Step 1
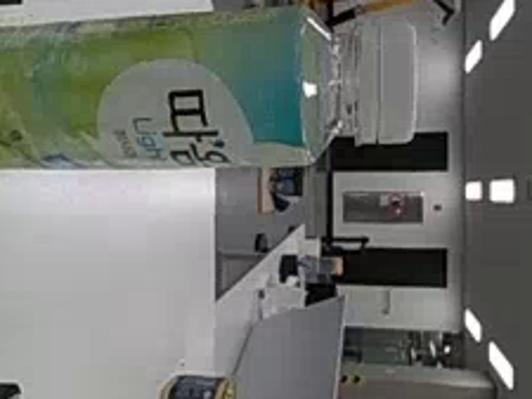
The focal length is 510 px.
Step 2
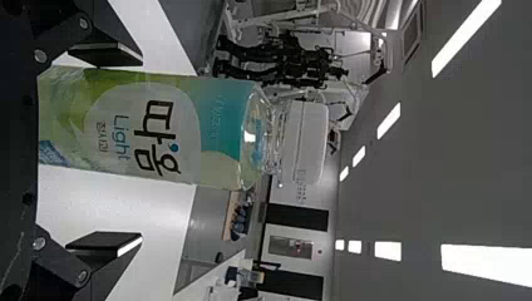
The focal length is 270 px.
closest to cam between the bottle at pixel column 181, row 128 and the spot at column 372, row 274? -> The bottle at pixel column 181, row 128
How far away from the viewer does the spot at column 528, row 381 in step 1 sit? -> 5.84 meters
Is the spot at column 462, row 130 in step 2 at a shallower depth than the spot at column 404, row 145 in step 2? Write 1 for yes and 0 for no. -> 1
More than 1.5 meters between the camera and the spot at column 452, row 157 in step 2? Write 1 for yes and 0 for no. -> 1
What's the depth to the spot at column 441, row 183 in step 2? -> 3.36 meters
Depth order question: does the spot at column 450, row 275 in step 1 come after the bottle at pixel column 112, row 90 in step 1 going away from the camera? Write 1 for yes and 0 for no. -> 1
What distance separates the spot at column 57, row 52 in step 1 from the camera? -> 0.19 meters
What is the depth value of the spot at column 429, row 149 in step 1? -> 10.07 meters
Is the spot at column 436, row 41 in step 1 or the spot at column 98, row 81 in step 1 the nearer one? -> The spot at column 98, row 81 in step 1
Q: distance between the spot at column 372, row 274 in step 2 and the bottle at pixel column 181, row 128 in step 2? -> 6.19 meters
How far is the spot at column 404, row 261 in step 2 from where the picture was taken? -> 4.06 meters
